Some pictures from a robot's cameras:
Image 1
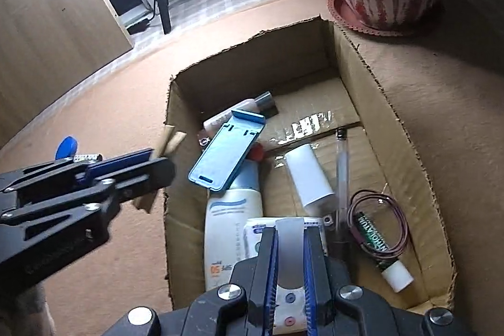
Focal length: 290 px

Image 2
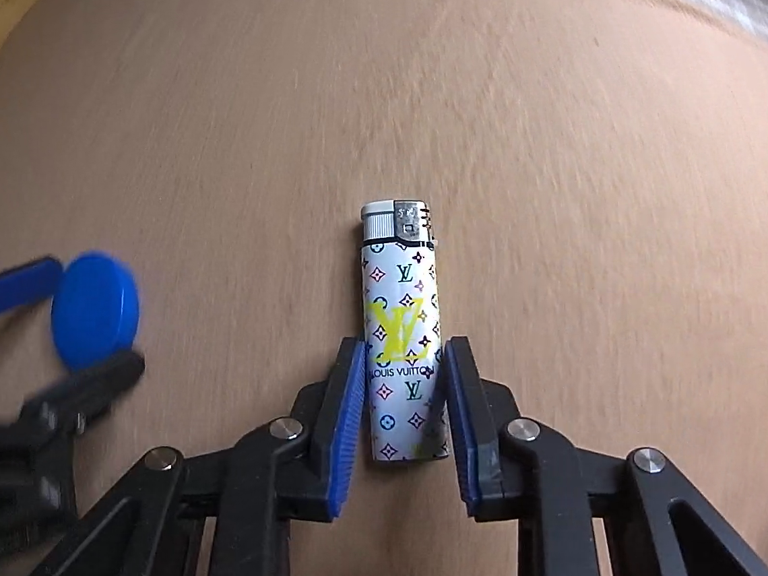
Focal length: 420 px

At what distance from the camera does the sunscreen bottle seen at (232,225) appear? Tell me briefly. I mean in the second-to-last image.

Maybe 8.1 inches.

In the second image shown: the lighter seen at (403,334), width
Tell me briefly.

My estimate is 0.9 inches.

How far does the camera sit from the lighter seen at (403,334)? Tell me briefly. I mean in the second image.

Estimated at 4.7 inches.

